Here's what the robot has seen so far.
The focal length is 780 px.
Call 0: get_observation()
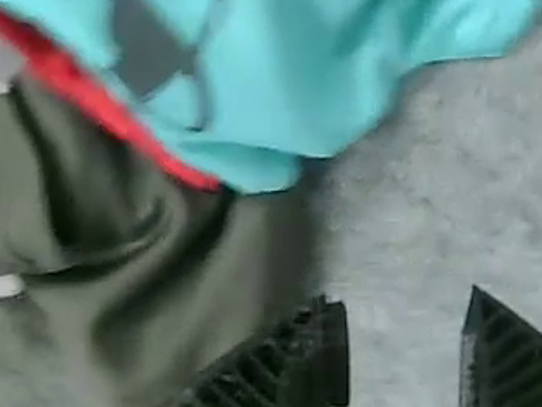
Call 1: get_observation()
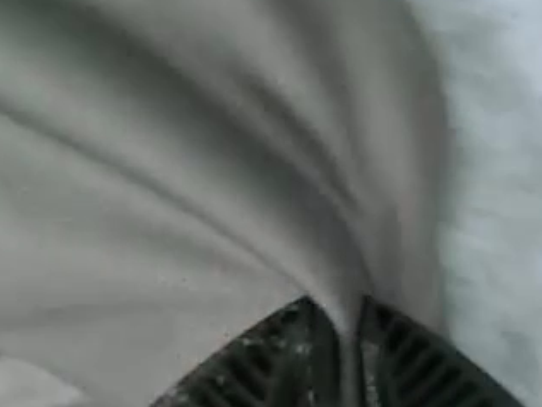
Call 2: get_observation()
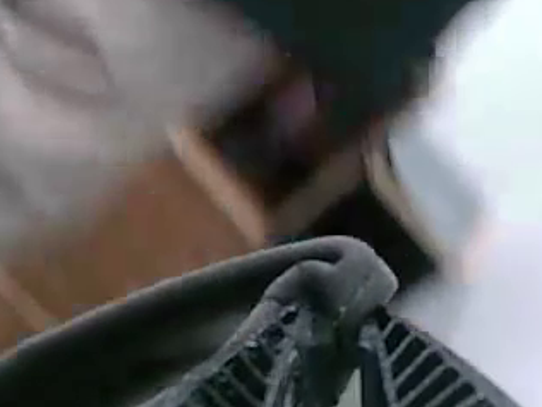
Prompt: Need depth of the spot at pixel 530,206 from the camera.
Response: approximately 0.862 m

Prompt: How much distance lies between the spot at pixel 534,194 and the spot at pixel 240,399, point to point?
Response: approximately 0.818 m

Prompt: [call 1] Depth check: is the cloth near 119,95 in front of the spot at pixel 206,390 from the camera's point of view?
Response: no

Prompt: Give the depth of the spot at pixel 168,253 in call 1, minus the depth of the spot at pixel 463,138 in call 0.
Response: -0.084 m

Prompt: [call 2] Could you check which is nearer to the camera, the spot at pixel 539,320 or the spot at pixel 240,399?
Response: the spot at pixel 240,399

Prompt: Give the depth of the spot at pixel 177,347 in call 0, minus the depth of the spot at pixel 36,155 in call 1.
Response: 0.075 m

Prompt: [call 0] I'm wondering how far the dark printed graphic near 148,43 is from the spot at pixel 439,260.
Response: approximately 0.124 m

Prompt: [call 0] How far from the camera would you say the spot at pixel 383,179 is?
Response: approximately 0.272 m

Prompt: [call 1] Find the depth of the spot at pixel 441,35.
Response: approximately 0.166 m

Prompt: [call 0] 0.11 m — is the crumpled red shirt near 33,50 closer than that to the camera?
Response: no

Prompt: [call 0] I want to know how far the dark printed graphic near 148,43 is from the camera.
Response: approximately 0.210 m

